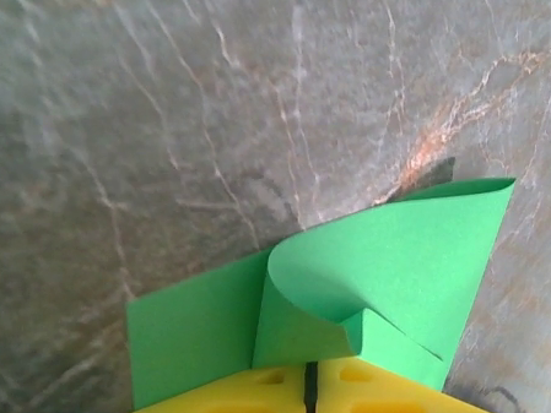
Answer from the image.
Q1. Which one is farther, camera-wise: point (x=444, y=292) or point (x=183, y=333)?
A1. Between point (x=183, y=333) and point (x=444, y=292), the one that lies farther from the camera is point (x=444, y=292).

Q2. Distance between point (x=411, y=286) and point (x=183, y=333) please
(in centimetres)
A2. Taking depth into account, point (x=411, y=286) and point (x=183, y=333) are 5 cm apart.

Q3. Note to self: check how much farther point (x=533, y=148) is from the camera than point (x=158, y=363). (in centimetres)
A3. The camera's distance to point (x=533, y=148) is greater than its distance to point (x=158, y=363) by 7 cm.

Q4. What is the depth value of point (x=529, y=18)? (in centimetres)
A4. From where the picture was taken, point (x=529, y=18) is about 11 cm away.

Q5. Estimate the distance between the camera and point (x=411, y=286). (in centimetres)
A5. In camera coordinates, point (x=411, y=286) has a depth of 10 cm.

Q6. What is the depth value of point (x=254, y=244)? (in centimetres)
A6. Seen from the camera, point (x=254, y=244) lies at a depth of 7 cm.

Q7. Measure point (x=254, y=244) to point (x=158, y=363), straight line. (in centimetres)
A7. In the real scene, point (x=254, y=244) and point (x=158, y=363) are separated by 2 cm, point to point.

